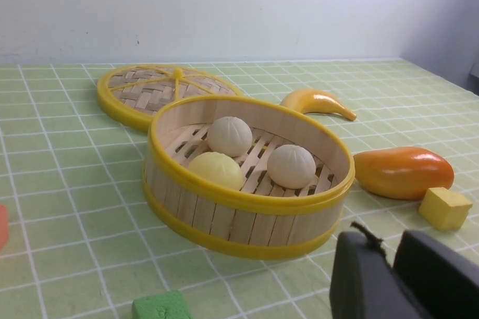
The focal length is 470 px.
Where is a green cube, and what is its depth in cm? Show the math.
Location: (161, 313)
Opposite edges: (132, 310), (188, 310)
Size in the image = 188 − 132 = 56 px
Actual size ≈ 3.8 cm
Depth = focal length × actual size / size in the image = 470 × 3.8 / 56 = 31.9 cm
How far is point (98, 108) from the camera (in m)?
0.65
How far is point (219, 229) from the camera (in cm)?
42.2
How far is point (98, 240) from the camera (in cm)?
41.7
